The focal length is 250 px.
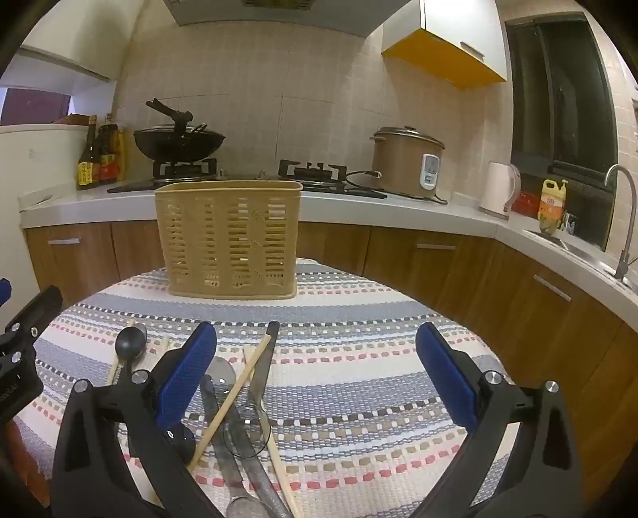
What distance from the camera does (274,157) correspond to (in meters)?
0.958

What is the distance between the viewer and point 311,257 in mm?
528

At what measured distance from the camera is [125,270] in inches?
17.37

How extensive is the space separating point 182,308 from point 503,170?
113.4 cm

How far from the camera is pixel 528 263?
49.4cm

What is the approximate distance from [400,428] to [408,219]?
0.460m

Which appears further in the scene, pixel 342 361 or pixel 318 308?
pixel 318 308

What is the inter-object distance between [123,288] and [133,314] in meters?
0.080

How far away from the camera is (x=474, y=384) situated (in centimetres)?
6.1

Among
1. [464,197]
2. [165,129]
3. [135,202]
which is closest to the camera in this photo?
[135,202]

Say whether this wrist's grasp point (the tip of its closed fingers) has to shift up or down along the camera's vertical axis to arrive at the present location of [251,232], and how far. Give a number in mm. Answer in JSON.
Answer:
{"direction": "up", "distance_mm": 68}

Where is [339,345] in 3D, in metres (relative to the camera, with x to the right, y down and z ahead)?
(0.023, 0.089, 0.243)

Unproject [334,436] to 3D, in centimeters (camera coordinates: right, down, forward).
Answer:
(1.2, 13.0, 14.6)

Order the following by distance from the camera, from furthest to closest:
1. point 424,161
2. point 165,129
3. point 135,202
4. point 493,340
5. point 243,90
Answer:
point 243,90, point 424,161, point 493,340, point 165,129, point 135,202

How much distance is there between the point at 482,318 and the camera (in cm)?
66.2

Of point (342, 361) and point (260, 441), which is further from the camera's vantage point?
point (342, 361)

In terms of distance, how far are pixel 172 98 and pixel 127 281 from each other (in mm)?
905

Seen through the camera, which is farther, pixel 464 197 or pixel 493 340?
pixel 464 197

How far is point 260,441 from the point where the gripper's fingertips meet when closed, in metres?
0.102

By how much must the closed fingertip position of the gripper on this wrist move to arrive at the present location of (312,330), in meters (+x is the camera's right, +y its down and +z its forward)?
(-0.007, 0.042, 0.133)

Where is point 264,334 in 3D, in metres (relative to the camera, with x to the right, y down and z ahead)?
(-0.057, 0.080, 0.251)

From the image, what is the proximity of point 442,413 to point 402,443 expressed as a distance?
0.049 metres

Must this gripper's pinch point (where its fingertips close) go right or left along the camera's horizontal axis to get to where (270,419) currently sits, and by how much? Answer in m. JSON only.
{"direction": "left", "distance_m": 0.037}

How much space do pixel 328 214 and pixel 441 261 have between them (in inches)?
14.34

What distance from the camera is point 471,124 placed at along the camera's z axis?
96.4cm

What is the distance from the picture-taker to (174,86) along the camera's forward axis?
0.720 m

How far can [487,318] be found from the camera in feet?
2.108
